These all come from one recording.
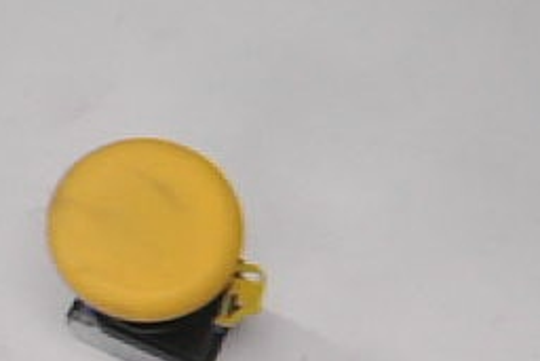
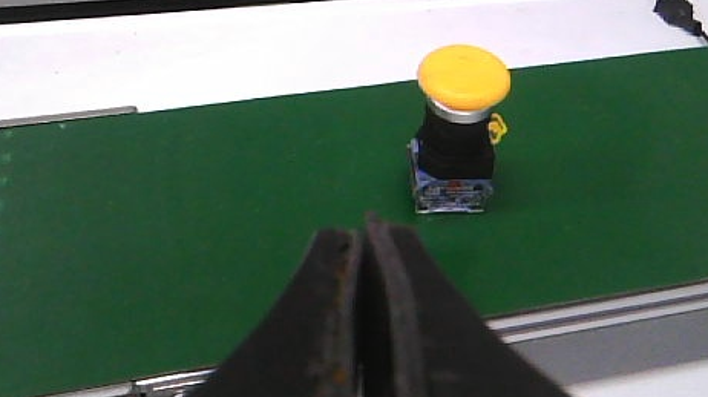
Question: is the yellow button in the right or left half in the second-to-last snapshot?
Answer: Left

